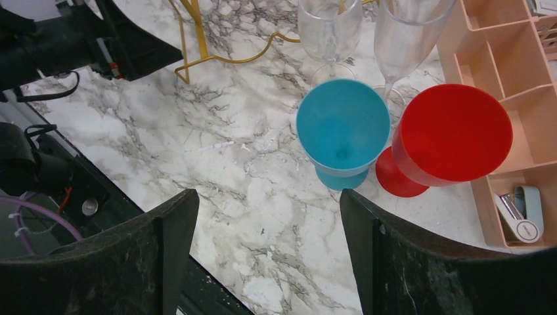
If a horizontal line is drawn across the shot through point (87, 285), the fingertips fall above it.
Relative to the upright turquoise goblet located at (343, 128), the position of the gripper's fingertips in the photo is lower.
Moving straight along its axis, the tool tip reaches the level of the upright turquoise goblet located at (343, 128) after 15.5cm.
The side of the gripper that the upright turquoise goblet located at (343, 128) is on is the right.
